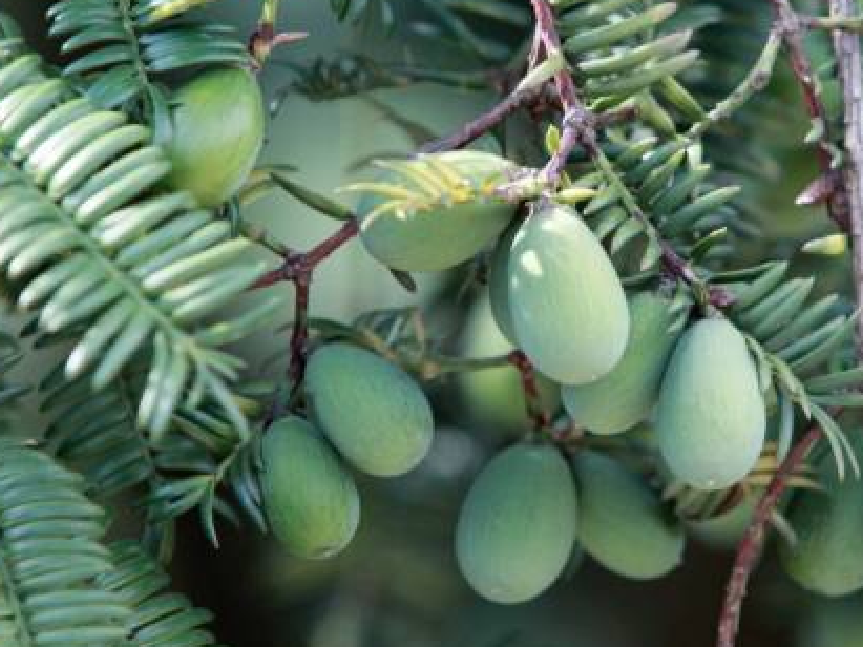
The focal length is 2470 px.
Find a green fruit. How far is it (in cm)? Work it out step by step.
Position in the image: (565, 299)
Endpoints: (542, 209), (586, 381)
Size in pixels = sqrt((586 - 542)^2 + (381 - 209)^2) = 178 px
Real size ≈ 2.7 cm
Distance from the camera = focal length * real size / size in pixels = 2470 * 2.7 / 178 = 37.5 cm
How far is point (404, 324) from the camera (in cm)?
44.6
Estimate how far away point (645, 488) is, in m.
0.453
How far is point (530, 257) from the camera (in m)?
0.376
